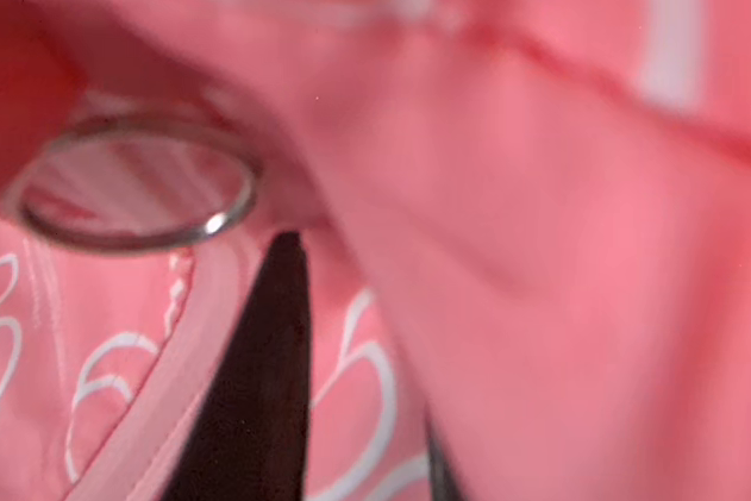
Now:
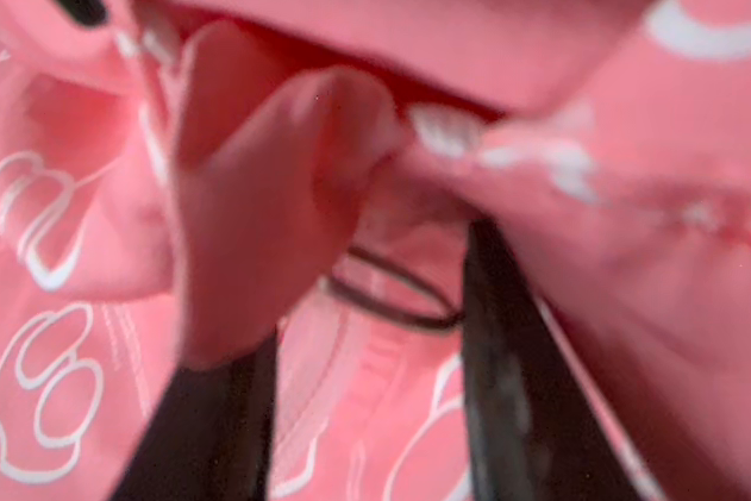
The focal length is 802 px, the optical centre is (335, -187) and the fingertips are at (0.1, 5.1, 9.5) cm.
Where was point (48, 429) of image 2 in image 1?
out of view
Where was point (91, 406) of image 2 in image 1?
[7, 367]
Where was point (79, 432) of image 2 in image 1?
out of view
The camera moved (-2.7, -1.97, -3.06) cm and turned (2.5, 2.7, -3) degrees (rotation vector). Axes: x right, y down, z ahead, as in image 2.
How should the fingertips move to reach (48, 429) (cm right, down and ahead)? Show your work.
In image 1: out of view, so can't triangulate
Estimated depth: about 20.2 cm
Right of the camera: about -7.3 cm
Down from the camera: about 14.5 cm
Offset = (right, down, depth) - fingertips = (-7.3, 14.5, 20.2) - (0.1, 5.1, 9.5) = (-7.4, 9.4, 10.7) cm
Would closing now pinch that exact spot? no
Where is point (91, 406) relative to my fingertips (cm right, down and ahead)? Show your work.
In image 1: (7, 367)
Lens distortion: small
Without the rotation = (7, 367) rotated by (-2.5, -2.7, 3) degrees = (-81, 413)
Parallax in x = -81 - 91 = -172 px
Pixels from centre = -81 - 335 = -416 px
Depth = (focal length * move right - pixels from centre * move ahead) / parallax = (802 * (-2.7) - (-416) * (-3.06)) / (-172) = (-2165.4 - 1272.96) / (-172) = -3438.36 / (-172) = 20.0 cm
Right of the camera: about -6.1 cm
Down from the camera: about 13.8 cm
Offset = (right, down, depth) - fingertips = (-6.1, 13.8, 20.0) - (0.1, 5.1, 9.5) = (-6.2, 8.7, 10.5) cm
Would closing now pinch that exact spot? no
